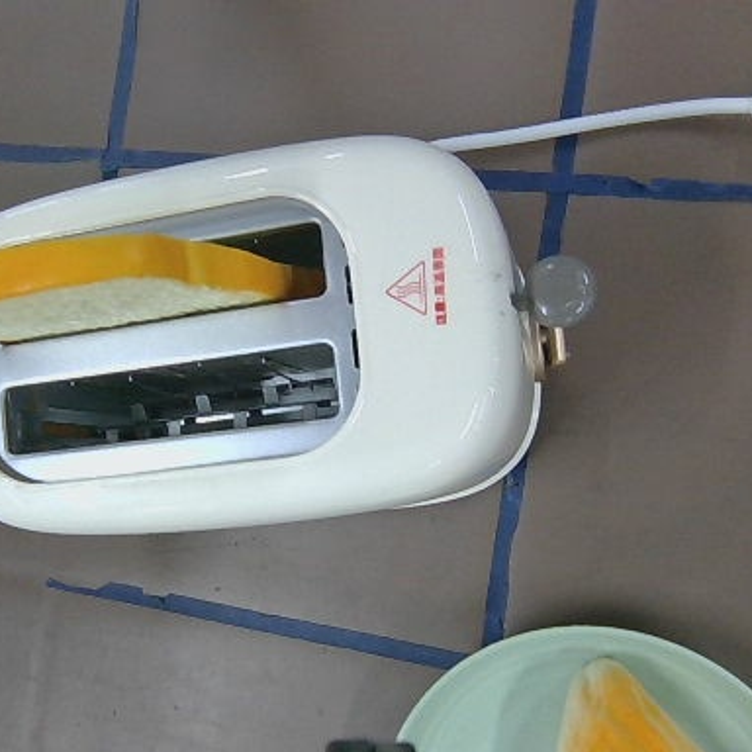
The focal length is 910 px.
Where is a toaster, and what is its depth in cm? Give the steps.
Position in the image: (371, 392)
Endpoints: (219, 157), (264, 523)
Apparent size = sqrt((264 - 219)**2 + (523 - 157)**2) = 369 px
Real size ~ 12.8 cm
Distance from the camera = focal length * real size / apparent size = 910 * 12.8 / 369 = 31.6 cm
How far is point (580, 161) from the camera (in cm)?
43.4
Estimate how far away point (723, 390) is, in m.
0.417
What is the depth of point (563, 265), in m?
0.304
